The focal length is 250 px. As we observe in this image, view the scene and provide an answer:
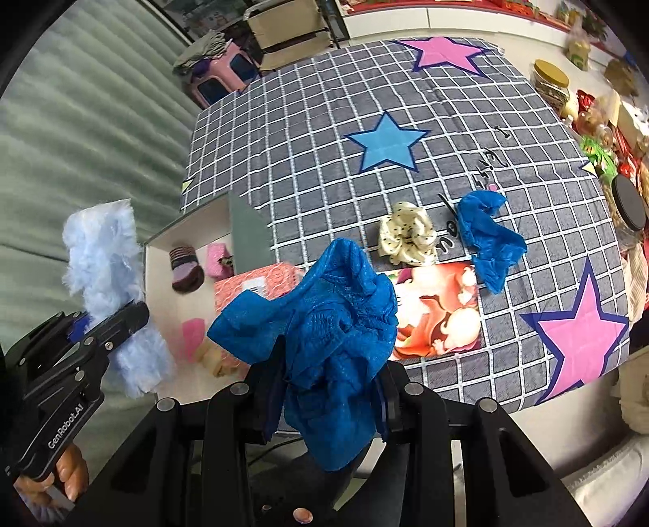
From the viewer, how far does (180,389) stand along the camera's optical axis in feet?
1.090

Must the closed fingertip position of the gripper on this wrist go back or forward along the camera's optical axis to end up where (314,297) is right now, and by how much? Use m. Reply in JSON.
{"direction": "back", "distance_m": 0.028}

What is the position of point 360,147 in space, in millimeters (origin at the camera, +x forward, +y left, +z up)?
(357, -53, 204)

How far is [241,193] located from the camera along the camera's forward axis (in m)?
0.413

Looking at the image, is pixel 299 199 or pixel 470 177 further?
pixel 299 199

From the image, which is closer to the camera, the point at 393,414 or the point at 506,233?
the point at 393,414

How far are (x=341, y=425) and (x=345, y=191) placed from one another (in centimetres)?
32.4

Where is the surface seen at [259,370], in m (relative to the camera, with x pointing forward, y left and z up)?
(0.090, 0.026, -0.036)

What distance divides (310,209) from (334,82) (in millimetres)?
308

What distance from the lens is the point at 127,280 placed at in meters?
0.114

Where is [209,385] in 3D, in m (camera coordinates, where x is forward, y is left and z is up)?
(0.360, 0.199, -0.184)

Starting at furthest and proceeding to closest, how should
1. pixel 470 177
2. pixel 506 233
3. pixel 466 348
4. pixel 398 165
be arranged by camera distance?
pixel 398 165 > pixel 470 177 > pixel 506 233 > pixel 466 348

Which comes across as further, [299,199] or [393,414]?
[299,199]

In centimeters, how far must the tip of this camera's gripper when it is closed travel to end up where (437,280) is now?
15.2

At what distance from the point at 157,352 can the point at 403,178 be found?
13.90 inches

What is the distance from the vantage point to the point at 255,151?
423mm

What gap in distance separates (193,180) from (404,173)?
0.436 metres

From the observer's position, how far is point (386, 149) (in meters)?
0.343

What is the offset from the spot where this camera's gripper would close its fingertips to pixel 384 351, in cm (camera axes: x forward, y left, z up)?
(-3.8, -2.1, 0.8)

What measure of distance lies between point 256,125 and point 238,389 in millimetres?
519

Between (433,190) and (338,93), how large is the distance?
0.282 metres

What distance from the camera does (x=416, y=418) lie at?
2.57 inches

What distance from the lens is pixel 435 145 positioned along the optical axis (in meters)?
0.319

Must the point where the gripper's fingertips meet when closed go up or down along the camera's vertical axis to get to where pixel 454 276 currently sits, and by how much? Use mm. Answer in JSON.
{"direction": "up", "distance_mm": 37}

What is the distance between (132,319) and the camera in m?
0.118

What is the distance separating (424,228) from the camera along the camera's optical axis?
253 millimetres

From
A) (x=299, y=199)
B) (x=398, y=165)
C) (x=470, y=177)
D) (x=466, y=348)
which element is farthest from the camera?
(x=299, y=199)
